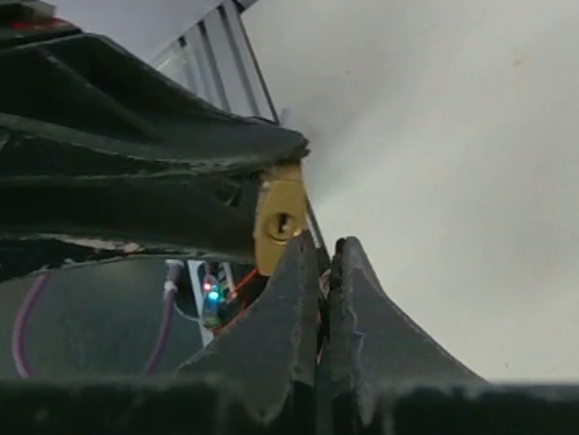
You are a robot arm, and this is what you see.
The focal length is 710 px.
Which one's further back, point (299, 178) or point (451, 312)? Reply in plain English.
Point (451, 312) is further away.
Which is closer to where the photo was taken from, point (13, 40) or point (519, 38)? Reply in plain English.
Point (13, 40) is in front.
What's the depth to point (542, 100)? Reply in plain English.
The camera is 0.501 metres from point (542, 100).
Give me the range from the camera to point (555, 107). Reply in plain English.
About 0.491 metres.
depth from camera for point (446, 343)
Reply in plain English.
I'd estimate 0.475 metres.
Could you tell me how far apart point (542, 100) and point (555, 107) really are? Reply in plain English.
About 0.013 metres apart.
